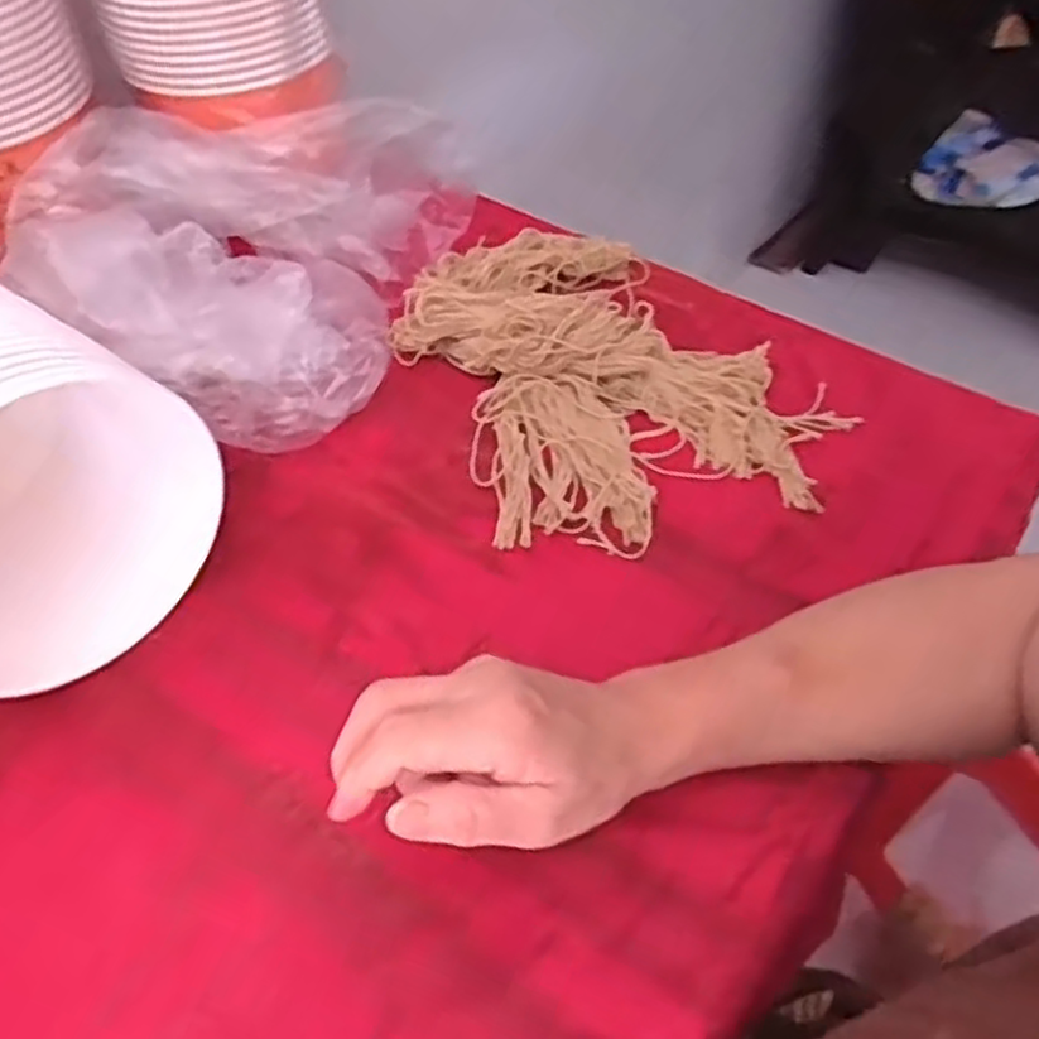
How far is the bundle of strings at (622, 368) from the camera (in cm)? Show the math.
Edges: (392, 326), (858, 422)
Physical size ≈ 32.1 cm
Apparent size = sqrt((858 - 392)^2 + (422 - 326)^2) = 476 px
Focal length ≈ 900 px
Depth = focal length * physical size / apparent size = 900 * 32.1 / 476 = 60.7 cm
